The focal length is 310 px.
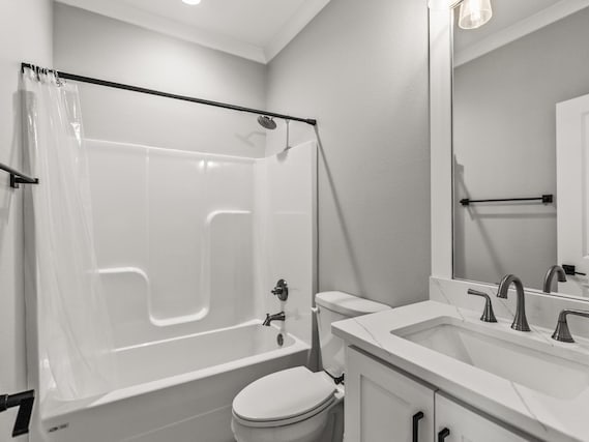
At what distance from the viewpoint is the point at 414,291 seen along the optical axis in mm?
1393

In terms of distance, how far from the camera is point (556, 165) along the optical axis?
997mm

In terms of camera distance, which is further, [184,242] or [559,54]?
[184,242]

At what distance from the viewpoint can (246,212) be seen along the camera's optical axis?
103 inches

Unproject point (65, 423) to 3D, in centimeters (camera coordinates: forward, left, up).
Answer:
(129, 96, -85)

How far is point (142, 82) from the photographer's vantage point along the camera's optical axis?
2.26 meters

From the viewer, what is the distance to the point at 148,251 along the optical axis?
87.7 inches

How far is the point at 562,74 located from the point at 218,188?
2124mm

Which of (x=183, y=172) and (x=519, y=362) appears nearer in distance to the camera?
(x=519, y=362)

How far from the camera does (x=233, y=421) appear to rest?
1298 millimetres

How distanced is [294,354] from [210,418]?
541 mm

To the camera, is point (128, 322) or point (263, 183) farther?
point (263, 183)

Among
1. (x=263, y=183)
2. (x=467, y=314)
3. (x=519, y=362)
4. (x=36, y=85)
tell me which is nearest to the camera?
(x=519, y=362)

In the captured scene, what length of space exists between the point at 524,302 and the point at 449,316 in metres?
0.23

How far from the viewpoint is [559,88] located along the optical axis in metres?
0.99

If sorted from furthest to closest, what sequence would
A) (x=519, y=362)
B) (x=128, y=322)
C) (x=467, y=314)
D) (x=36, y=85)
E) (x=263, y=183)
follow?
(x=263, y=183) > (x=128, y=322) > (x=36, y=85) > (x=467, y=314) > (x=519, y=362)

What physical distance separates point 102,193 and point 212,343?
52.0 inches

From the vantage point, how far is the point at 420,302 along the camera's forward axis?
130 cm

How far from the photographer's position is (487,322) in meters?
1.04

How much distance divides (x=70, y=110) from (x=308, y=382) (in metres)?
1.71

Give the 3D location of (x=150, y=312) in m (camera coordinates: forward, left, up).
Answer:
(2.23, 1.04, -0.66)

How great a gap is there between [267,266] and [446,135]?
5.41 ft

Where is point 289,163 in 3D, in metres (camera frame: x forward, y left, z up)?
(2.23, 0.04, 0.42)
